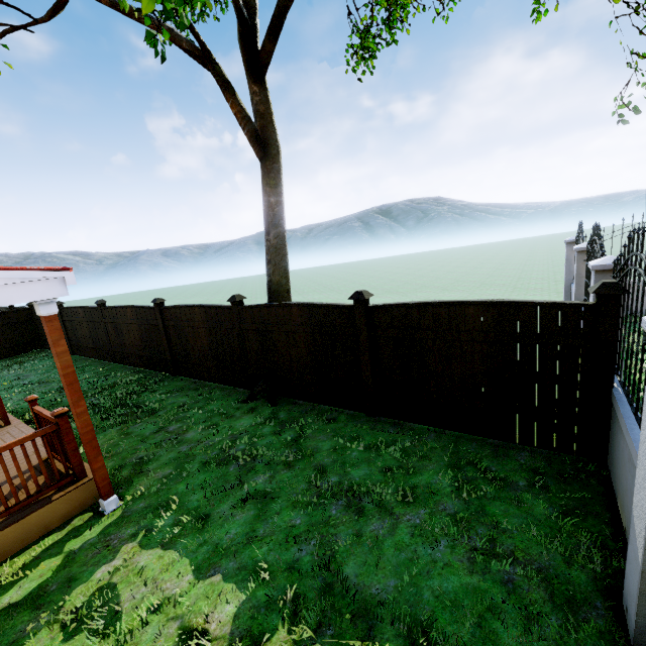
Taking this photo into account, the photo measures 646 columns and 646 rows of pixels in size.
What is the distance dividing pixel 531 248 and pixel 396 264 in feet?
53.1

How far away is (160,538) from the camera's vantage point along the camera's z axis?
3.74m

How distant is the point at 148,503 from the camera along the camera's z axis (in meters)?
4.30

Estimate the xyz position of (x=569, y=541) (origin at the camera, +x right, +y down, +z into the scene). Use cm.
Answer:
(237, 210, 310)

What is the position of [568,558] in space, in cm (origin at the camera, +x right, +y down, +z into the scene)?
(224, 215, 295)

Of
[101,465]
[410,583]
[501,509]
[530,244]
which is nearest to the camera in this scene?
[410,583]

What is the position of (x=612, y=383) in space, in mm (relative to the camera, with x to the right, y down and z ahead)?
(3373, 701, 3768)

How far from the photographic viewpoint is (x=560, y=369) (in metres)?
4.03

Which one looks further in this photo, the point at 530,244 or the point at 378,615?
the point at 530,244

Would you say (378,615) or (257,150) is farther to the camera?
(257,150)

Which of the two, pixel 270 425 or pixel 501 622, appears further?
pixel 270 425

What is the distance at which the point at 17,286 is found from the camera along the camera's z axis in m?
3.44

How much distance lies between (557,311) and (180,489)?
5465 millimetres

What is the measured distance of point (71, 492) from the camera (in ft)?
13.9

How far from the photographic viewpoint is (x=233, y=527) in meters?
3.77

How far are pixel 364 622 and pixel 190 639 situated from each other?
146 centimetres

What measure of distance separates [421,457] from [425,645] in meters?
2.18

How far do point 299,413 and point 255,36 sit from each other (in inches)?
283

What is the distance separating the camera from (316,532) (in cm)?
350

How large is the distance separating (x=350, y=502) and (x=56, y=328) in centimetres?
405

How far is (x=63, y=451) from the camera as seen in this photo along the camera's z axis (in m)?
4.61

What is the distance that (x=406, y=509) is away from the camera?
3711 millimetres

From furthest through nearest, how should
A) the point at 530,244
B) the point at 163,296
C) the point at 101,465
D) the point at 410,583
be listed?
1. the point at 530,244
2. the point at 163,296
3. the point at 101,465
4. the point at 410,583
